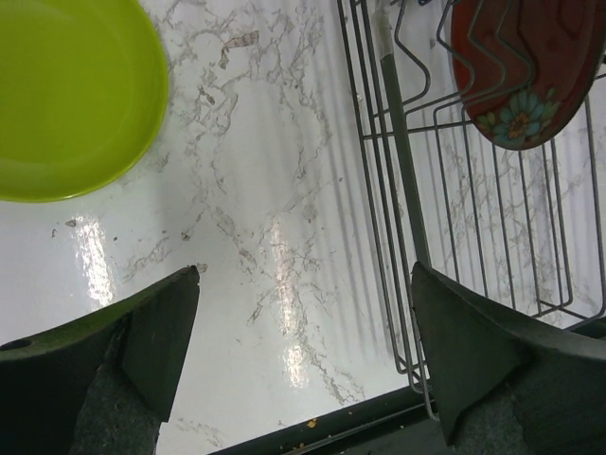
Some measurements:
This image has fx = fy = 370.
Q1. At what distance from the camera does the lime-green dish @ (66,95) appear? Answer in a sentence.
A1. The estimated depth of the lime-green dish @ (66,95) from the camera is 22.7 centimeters.

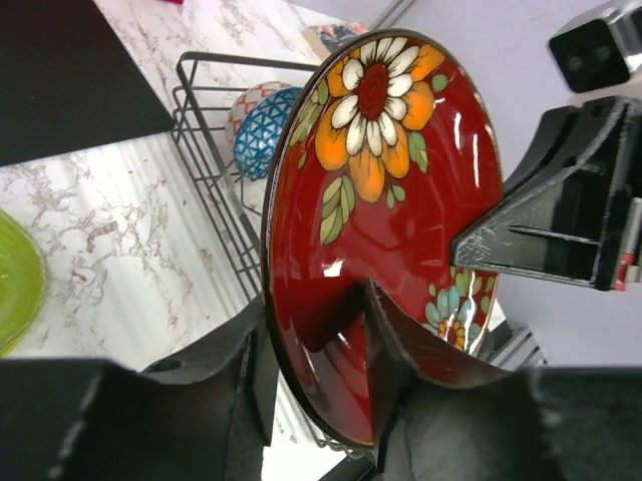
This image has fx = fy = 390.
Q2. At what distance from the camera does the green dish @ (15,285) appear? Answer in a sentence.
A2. The estimated depth of the green dish @ (15,285) from the camera is 28.9 centimeters.

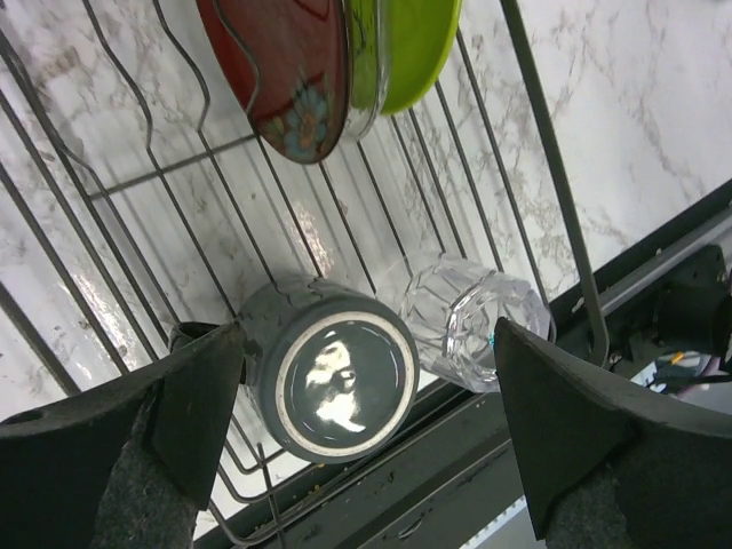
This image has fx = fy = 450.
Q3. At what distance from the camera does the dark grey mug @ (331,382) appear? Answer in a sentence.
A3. The estimated depth of the dark grey mug @ (331,382) from the camera is 20.9 centimeters.

